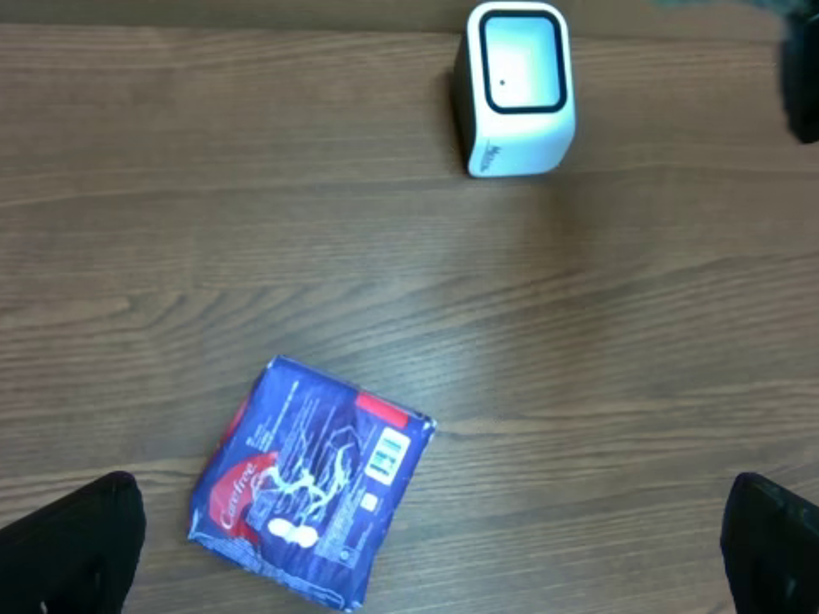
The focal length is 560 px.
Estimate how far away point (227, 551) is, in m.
0.33
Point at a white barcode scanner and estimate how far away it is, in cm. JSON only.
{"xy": [514, 67], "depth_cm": 45.0}
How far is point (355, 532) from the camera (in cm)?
34.1
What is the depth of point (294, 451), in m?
0.35
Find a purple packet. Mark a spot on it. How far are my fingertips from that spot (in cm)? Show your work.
Where the fingertips would meet: at (419, 504), depth ≈ 9.5 cm
Purple packet: at (309, 469), depth ≈ 34.4 cm
Forward = object depth − fingertip depth = 34.4 − 9.5 = 24.9 cm
Right of the fingertips ≈ -7.0 cm
Down from the fingertips ≈ 6.6 cm
Straight-line distance = √(forward² + right² + down²) = √(24.9² + (-7.0)² + 6.6²) = 26.7 cm
